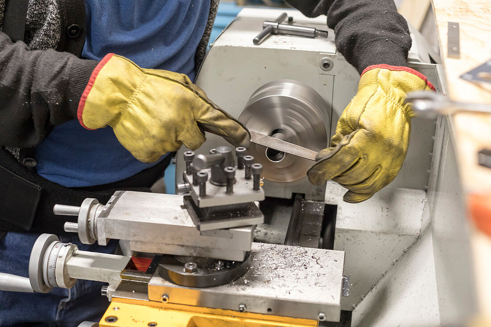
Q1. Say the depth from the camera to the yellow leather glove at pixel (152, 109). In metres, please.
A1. 0.83 m.

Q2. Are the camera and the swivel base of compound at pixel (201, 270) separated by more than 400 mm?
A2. Yes.

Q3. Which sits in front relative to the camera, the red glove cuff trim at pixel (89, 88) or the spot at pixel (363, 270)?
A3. The red glove cuff trim at pixel (89, 88).

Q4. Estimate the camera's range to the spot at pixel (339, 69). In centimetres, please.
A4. 101 cm.

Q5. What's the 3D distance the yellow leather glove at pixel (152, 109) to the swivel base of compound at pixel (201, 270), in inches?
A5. 9 in.

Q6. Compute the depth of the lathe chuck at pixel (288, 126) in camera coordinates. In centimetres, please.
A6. 97 cm.

